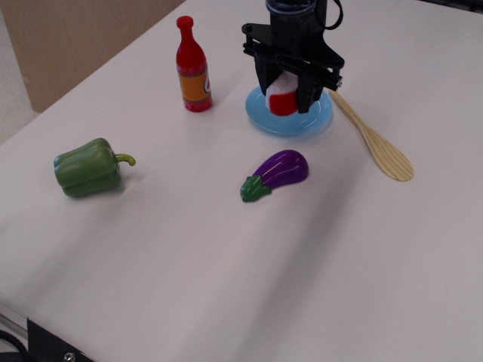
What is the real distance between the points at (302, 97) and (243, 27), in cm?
8.3
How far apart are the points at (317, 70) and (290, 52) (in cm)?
2.8
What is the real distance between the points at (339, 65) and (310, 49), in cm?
3.1
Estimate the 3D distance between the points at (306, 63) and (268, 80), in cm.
4.5
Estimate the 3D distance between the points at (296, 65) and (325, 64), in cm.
3.5
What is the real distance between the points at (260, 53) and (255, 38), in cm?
1.5
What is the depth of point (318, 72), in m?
0.398
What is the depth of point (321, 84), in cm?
40.5
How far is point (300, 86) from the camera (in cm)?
40.9
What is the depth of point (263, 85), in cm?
44.4
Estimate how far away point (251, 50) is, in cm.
43.1
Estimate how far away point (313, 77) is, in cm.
39.5
